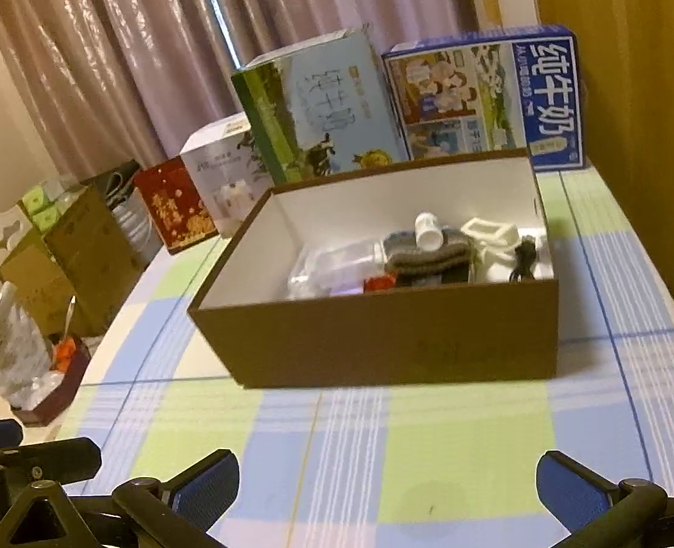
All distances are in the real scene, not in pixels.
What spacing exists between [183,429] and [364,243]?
336mm

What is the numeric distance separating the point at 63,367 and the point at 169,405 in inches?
32.19

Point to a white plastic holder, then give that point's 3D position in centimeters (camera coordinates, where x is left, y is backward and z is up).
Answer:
(483,229), at (-17.8, -53.9, 5.8)

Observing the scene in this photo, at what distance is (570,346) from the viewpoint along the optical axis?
400 mm

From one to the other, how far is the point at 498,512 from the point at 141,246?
166.6 centimetres

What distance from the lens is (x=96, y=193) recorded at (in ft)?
4.77

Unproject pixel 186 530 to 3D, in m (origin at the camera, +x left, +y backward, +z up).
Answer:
(0.028, -0.068, -0.043)

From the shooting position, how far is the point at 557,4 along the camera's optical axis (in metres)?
0.58

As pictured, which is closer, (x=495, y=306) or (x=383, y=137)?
(x=495, y=306)

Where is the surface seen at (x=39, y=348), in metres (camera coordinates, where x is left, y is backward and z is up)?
(0.900, -1.145, -0.180)

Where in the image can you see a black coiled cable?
(524, 259)

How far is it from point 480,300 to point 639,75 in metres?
0.62

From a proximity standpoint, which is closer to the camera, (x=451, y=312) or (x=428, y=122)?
(x=451, y=312)

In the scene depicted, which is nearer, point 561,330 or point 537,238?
point 561,330

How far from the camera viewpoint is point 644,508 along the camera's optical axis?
0.203ft

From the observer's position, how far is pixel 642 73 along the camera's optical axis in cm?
60.8

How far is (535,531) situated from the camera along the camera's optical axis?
27.3 centimetres

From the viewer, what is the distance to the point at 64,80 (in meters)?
1.59

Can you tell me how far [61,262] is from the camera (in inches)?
47.06
